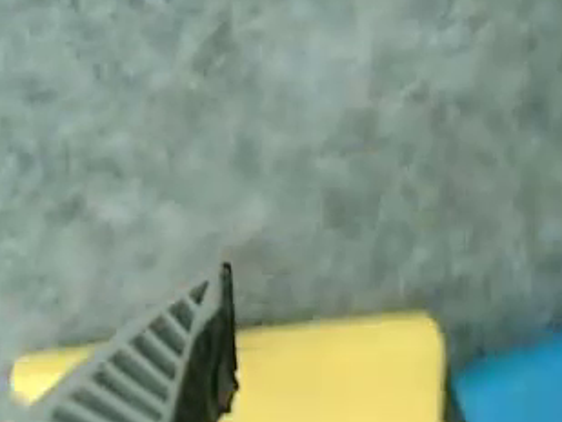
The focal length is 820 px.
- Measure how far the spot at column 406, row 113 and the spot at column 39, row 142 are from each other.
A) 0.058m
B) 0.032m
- A
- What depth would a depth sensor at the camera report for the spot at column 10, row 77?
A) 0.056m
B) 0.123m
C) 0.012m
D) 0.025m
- B
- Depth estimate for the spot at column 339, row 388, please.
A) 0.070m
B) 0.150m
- B
